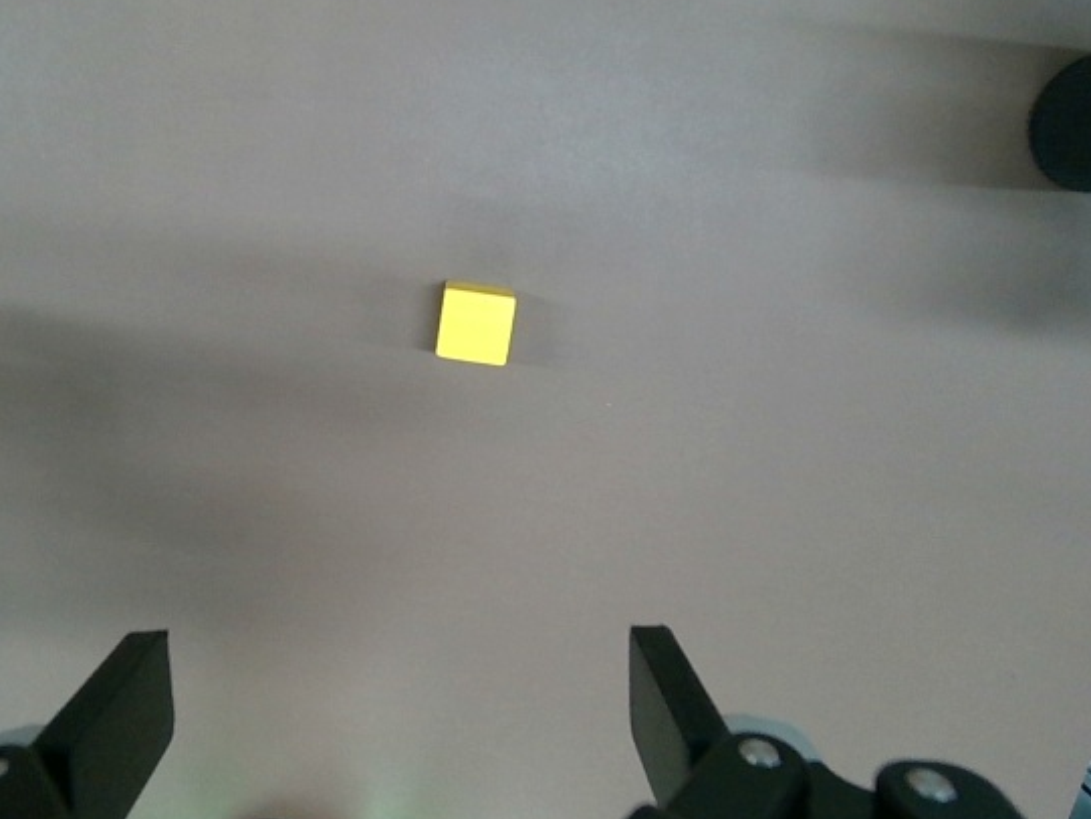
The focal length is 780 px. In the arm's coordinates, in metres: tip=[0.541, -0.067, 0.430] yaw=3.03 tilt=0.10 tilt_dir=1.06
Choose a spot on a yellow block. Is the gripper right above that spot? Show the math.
Yellow block: at (476, 319)
Where the gripper would land: (452, 329)
Offset right in the picture ≈ 0.016 m
Offset up in the picture ≈ 0.006 m
Picture right, in the arm's axes = (cos(yaw), sin(yaw)) = (cos(3.03), sin(3.03)) = (-0.994, 0.111)
Picture up, in the arm's axes = (-sin(yaw), cos(yaw)) = (-0.111, -0.994)
Move = offset right * picture right + offset up * picture up = 0.016 * (-0.994, 0.111) + 0.006 * (-0.111, -0.994) = (-0.017, -0.004) m
Target = tip + move = (0.541, -0.067) + (-0.017, -0.004) = (0.524, -0.071) m
Distance to move = sqrt((-0.017)^2 + (-0.004)^2) = 0.017 m
Lined up (within 0.02 m)? 0.017 < 0.02, so yes
